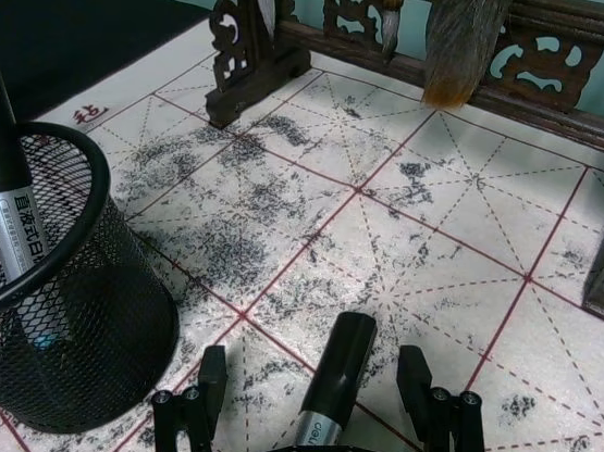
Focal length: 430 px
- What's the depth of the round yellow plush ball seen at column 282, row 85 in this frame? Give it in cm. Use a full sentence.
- I'd need a view that shows the round yellow plush ball, and this one doesn't.
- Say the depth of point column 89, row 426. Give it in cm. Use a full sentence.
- From where the picture was taken, point column 89, row 426 is about 17.5 centimetres away.
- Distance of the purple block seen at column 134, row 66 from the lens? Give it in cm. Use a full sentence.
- I can't answer that: there isn't a purple block in the photo.
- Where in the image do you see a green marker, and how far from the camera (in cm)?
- I don't see a green marker.
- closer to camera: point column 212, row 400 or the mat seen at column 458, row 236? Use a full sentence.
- Of point column 212, row 400 and the mat seen at column 458, row 236, the one in front from the camera's view is point column 212, row 400.
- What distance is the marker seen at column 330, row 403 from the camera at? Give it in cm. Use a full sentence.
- As far as I can tell, the marker seen at column 330, row 403 is 16.4 centimetres from the camera.
